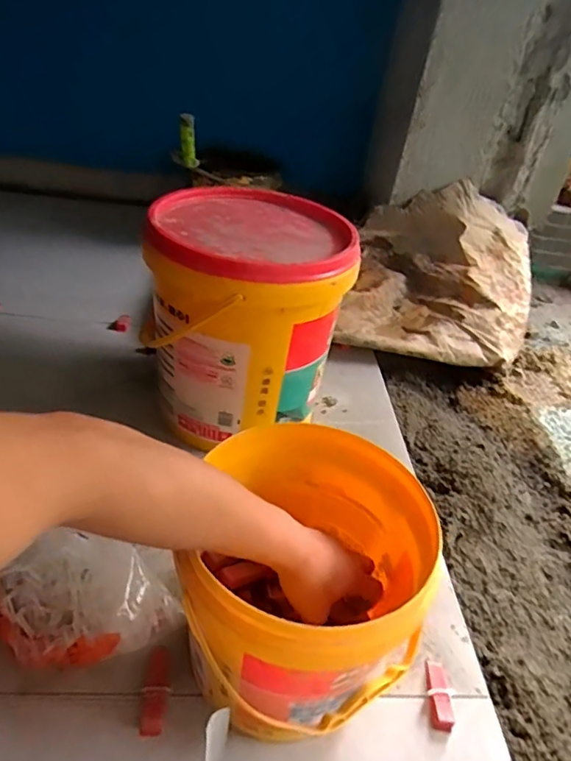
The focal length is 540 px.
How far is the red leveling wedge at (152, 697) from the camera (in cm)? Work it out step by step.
Edge pixels: (161, 646), (149, 737)
True size ≈ 10.0 cm
Size in the image = √((161 − 149)² + (737 − 646)²) = 92 px
Distance from the camera = focal length × true size ÷ size in the image = 540 × 10.0 ÷ 92 = 58.7 cm
